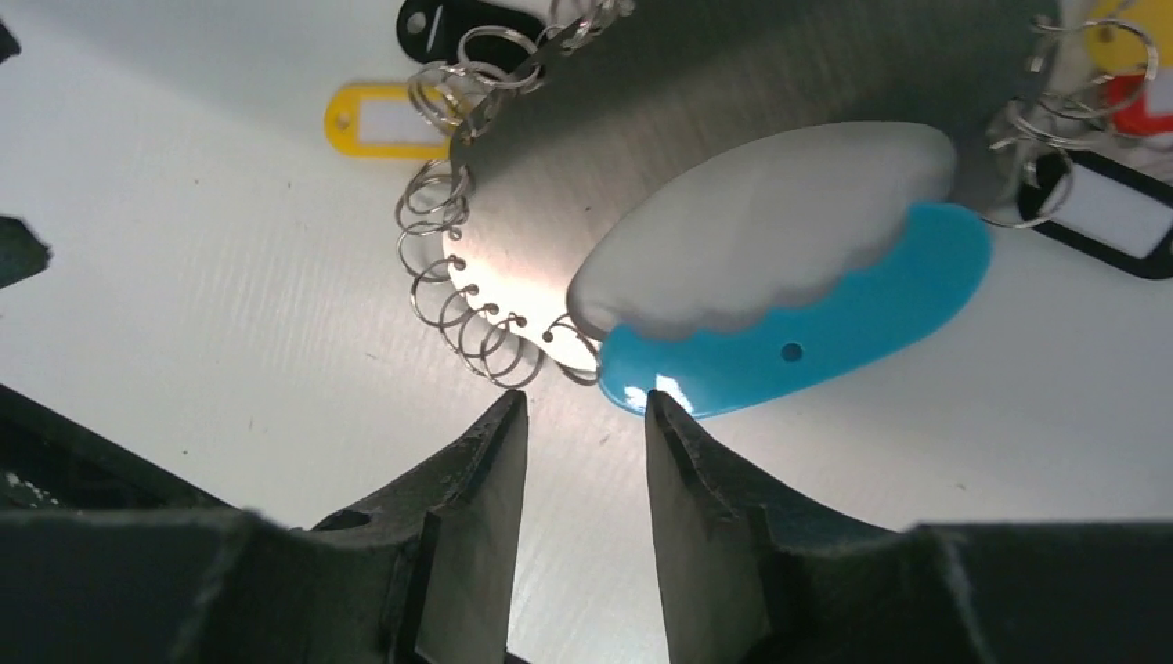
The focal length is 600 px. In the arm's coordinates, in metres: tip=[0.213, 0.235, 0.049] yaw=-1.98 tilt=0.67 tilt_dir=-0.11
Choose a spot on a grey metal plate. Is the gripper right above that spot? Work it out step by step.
Grey metal plate: pixel (719, 152)
Where the gripper would land: (613, 355)
Error right in the picture ~ 0.030 m
Error up in the picture ~ 0.061 m
Picture right, in the arm's axes = (cos(yaw), sin(yaw)) = (cos(-1.98), sin(-1.98)) = (-0.398, -0.917)
Picture up, in the arm's axes = (-sin(yaw), cos(yaw)) = (0.917, -0.398)
Move = error right * picture right + error up * picture up = 0.030 * (-0.398, -0.917) + 0.061 * (0.917, -0.398) = (0.044, -0.052) m
Goal = tip + move = (0.213, 0.235) + (0.044, -0.052) = (0.257, 0.183) m
Length of the move = sqrt(0.044**2 + (-0.052)**2) = 0.068 m
Lined up (within 0.02 m)? 0.068 >= 0.02, so no
